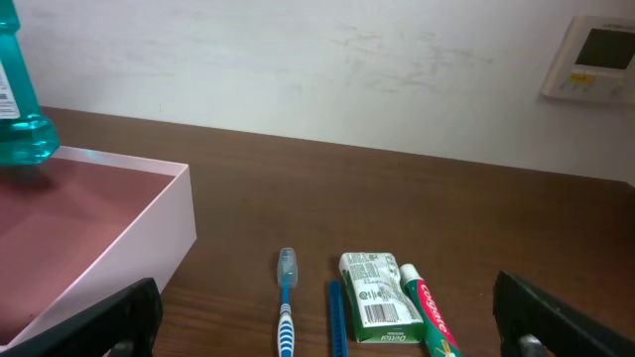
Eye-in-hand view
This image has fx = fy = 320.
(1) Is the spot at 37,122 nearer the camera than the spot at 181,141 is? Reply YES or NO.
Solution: YES
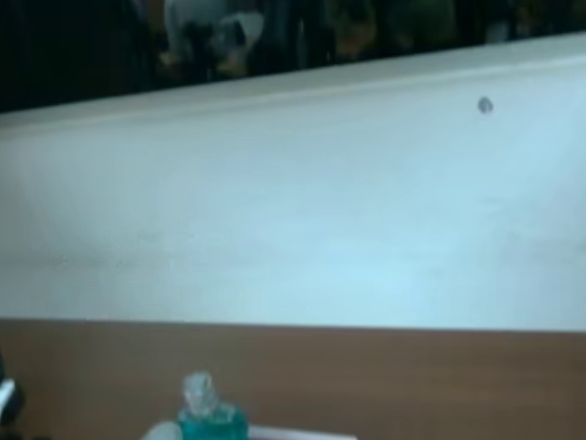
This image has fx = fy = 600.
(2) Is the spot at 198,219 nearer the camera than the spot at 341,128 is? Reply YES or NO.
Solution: NO
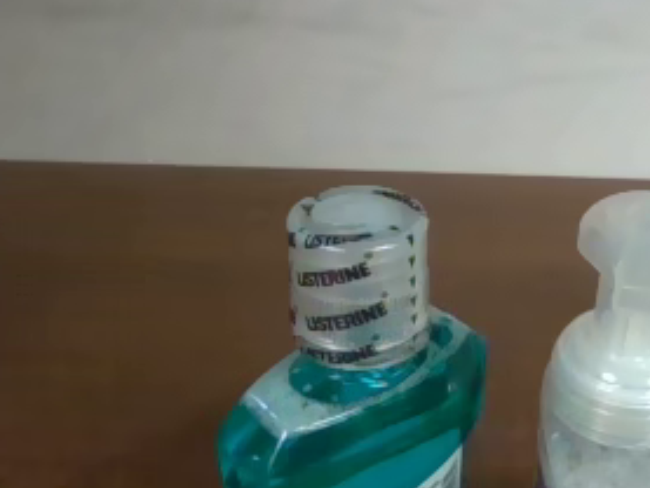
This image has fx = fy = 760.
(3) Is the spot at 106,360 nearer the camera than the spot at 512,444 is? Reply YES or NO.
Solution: NO
